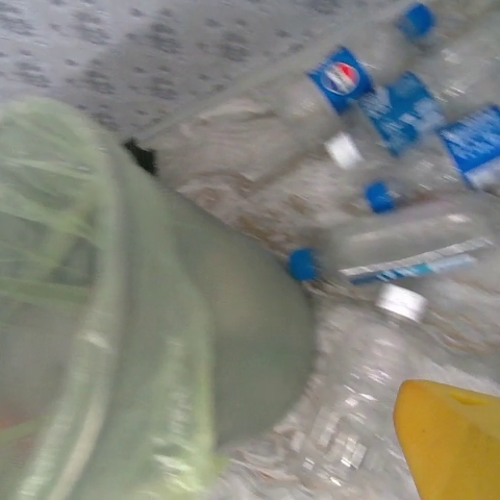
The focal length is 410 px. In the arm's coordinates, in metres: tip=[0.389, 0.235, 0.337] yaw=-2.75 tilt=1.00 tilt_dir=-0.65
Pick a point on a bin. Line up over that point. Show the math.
Bin: at (200, 314)
Spot straight below the gripper: (437, 401)
Error right in the image ≈ -0.051 m
Error up in the image ≈ 0.041 m
Image right, in the arm's axes = (cos(yaw), sin(yaw)) = (cos(-2.75), sin(-2.75)) = (-0.924, -0.382)
Image up, in the arm's axes = (-sin(yaw), cos(yaw)) = (0.382, -0.924)
Move = error right × image right + error up × image up = -0.051 × (-0.924, -0.382) + 0.041 × (0.382, -0.924) = (0.063, -0.018) m
Goal = tip + move = (0.389, 0.235) + (0.063, -0.018) = (0.452, 0.217) m
Distance to move = √(0.063² + (-0.018)²) = 0.066 m
Lined up before the move (within 0.02 m)? 0.066 ≥ 0.02, so no
